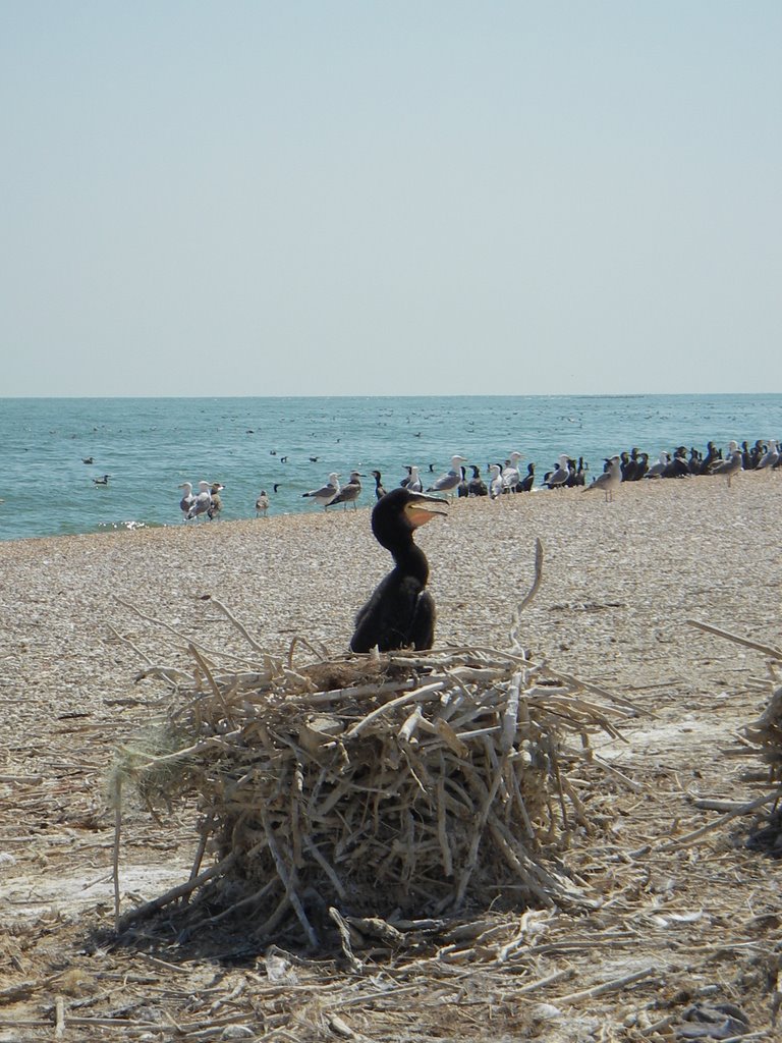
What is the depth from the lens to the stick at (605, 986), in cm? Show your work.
Edges: (557, 1004), (655, 971)
Actual span parallel to the image plane ≈ 33.9 cm
Span in pixels = √((655 - 557)² + (1004 - 971)²) = 103 px
Focal length ≈ 1180 px
Depth = focal length · actual span / span in pixels = 1180 · 33.9 / 103 = 388.4 cm
